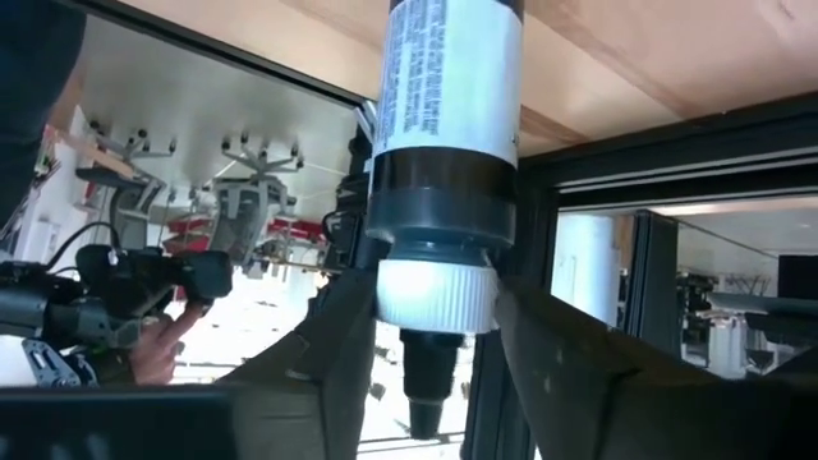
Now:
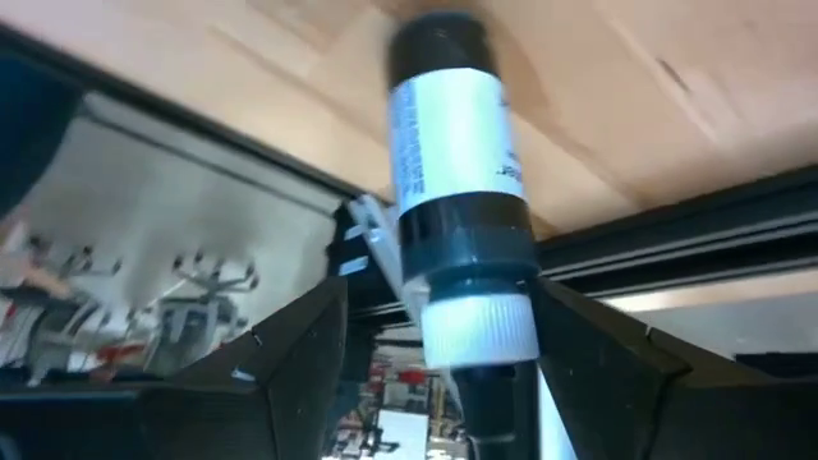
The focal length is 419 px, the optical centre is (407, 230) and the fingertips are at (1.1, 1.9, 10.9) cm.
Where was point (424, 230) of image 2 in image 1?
[393, 180]
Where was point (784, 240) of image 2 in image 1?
out of view
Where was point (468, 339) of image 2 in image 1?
[422, 309]
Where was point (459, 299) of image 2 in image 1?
[415, 263]
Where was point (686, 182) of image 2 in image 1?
[743, 88]
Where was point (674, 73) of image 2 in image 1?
out of view
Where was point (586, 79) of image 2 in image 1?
out of view
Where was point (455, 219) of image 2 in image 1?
[424, 175]
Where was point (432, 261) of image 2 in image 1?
[392, 218]
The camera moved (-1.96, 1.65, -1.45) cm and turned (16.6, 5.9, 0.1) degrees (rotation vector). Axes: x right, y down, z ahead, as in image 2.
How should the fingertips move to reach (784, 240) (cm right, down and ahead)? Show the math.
In image 1: out of view, so can't triangulate
Depth ≈ 19.2 cm
Right of the camera ≈ 17.6 cm
Down from the camera ≈ 0.5 cm
Offset = (right, down, depth) - fingertips = (17.6, 0.5, 19.2) - (1.1, 1.9, 10.9) = (16.5, -1.4, 8.3) cm
Would closing now pinch that exact spot? no
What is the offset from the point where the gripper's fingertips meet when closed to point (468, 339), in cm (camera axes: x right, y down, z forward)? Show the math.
In image 1: (422, 309)
Lens distortion: small
Corrected for the turn = (422, 309) rotated by (-16.6, -5.9, -0.1) degrees = (378, 446)
Parallax in y = 446 - 339 = 107 px
Pixels from centre = 446 - 230 = 216 px
Depth = (focal length · move down - pixels from centre · move ahead) / parallax = (419 · 1.65 - 216 · (-1.45)) / 107 = (691.35 - (-313.2)) / 107 = 1004.55 / 107 = 9.4 cm
Right of the camera = (x - centre x) · depth / focal length = (468 - 407) · 9.4 / 419 = 1.4 cm
Down from the camera = (y - centre y) · depth / focal length = (339 - 230) · 9.4 / 419 = 2.4 cm
Offset = (right, down, depth) - fingertips = (1.4, 2.4, 9.4) - (1.1, 1.9, 10.9) = (0.3, 0.5, -1.5) cm
Would closing now pinch that exact spot? yes
